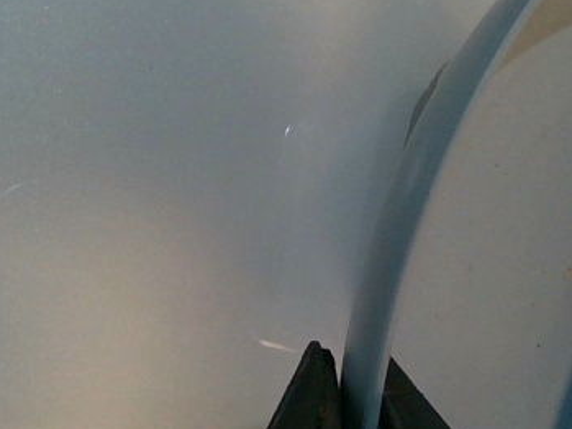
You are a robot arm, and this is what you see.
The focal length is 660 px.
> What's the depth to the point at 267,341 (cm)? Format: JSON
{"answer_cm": 39.7}
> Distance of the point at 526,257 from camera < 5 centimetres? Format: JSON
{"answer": false}
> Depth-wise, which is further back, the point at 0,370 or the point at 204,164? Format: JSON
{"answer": "point at 204,164"}
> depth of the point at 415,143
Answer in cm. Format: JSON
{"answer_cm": 8.6}
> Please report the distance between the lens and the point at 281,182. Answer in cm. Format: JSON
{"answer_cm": 41.3}
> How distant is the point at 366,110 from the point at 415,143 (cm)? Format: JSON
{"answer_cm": 36.9}
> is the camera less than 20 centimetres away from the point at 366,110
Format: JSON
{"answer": false}
